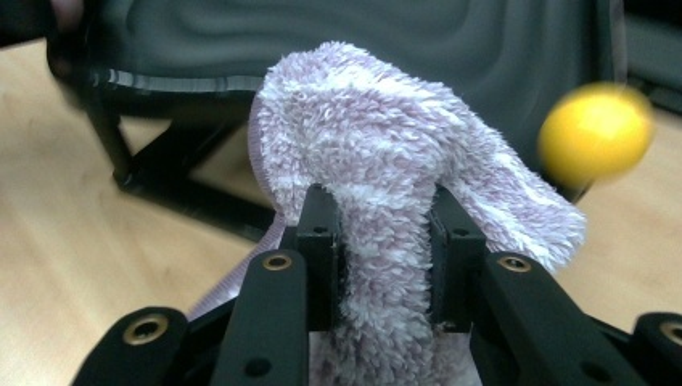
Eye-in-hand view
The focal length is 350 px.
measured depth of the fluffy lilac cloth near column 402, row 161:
8.8 centimeters
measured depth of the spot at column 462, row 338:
8.2 centimeters
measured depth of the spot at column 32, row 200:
24.1 centimeters
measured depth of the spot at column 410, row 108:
9.1 centimeters
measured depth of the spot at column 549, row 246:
9.5 centimeters
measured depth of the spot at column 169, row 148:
28.0 centimeters
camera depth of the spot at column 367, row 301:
8.2 centimeters
